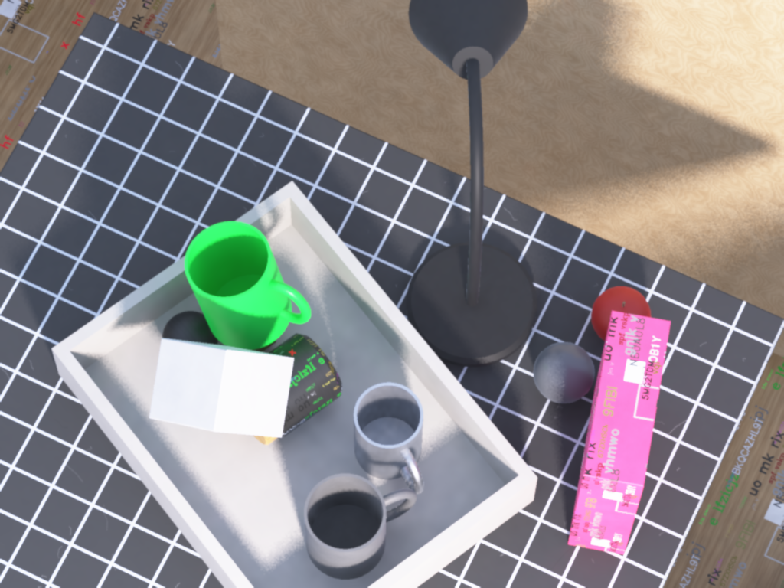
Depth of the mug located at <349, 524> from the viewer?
2.92 m
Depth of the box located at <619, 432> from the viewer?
2.72 m
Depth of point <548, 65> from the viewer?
3.36 m
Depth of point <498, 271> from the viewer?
3.01 m
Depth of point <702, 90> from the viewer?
3.24 m
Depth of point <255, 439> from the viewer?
2.95 m
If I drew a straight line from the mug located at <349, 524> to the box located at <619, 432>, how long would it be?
0.33 m
